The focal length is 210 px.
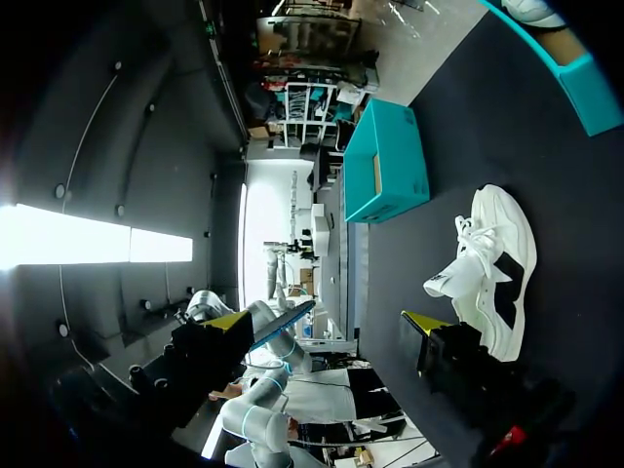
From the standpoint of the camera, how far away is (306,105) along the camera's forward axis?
3035 mm

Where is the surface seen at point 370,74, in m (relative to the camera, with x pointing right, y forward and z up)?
(0.645, 2.322, 2.520)

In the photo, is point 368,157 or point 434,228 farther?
point 368,157

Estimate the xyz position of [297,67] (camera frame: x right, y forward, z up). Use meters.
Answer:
(-0.451, 2.263, 2.605)

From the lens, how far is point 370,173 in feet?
2.689

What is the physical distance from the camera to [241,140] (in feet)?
14.309

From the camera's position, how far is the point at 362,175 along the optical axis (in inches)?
31.95

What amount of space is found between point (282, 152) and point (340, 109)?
1.912 metres

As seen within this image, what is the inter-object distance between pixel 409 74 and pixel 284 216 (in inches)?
149.24

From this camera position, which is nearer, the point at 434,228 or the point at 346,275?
the point at 434,228

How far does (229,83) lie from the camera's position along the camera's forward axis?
262.1cm

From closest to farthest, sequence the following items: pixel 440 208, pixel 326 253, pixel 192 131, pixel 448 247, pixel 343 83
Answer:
pixel 448 247 → pixel 440 208 → pixel 326 253 → pixel 343 83 → pixel 192 131

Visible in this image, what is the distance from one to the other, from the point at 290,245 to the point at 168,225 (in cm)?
258.9

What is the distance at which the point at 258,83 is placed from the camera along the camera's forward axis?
2336mm

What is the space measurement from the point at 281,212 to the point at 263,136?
196.0cm

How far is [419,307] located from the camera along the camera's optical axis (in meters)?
0.497

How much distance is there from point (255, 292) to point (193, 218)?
7.275ft

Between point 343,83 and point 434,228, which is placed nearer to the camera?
point 434,228

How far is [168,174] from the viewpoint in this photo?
253.9 centimetres

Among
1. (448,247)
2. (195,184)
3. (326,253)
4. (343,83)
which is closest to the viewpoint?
(448,247)

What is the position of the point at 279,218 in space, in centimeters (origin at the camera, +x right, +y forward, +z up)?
(-110.5, 458.6, 48.2)

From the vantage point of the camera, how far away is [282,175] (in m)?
4.636

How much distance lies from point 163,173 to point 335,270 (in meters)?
3.111
